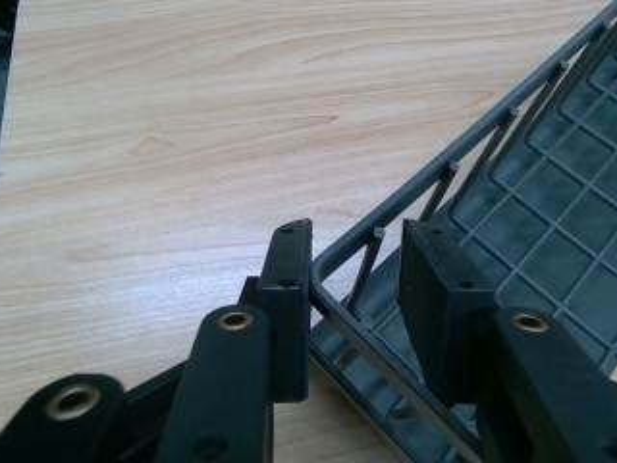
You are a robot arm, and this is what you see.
**Does pixel x=475, y=56 lie farther from the camera than pixel x=74, y=153? Write 1 for yes and 0 for no.**
1

**Please report how much more distance separates the camera from pixel x=332, y=20 than from pixel x=45, y=296. I need it in centimeters. Number only.**
9.2

**Tell me the distance from the viewpoint to pixel x=124, y=97. I need it in centimeters. Number only.**
23.9

**Can you tell me whether pixel x=590, y=442 or pixel x=307, y=406 is closer to the camera?**
pixel x=590, y=442

**If you measured straight from pixel x=475, y=56 to pixel x=74, y=153 with a ruler, what would you get, in centimeters? Number only.**
24.6

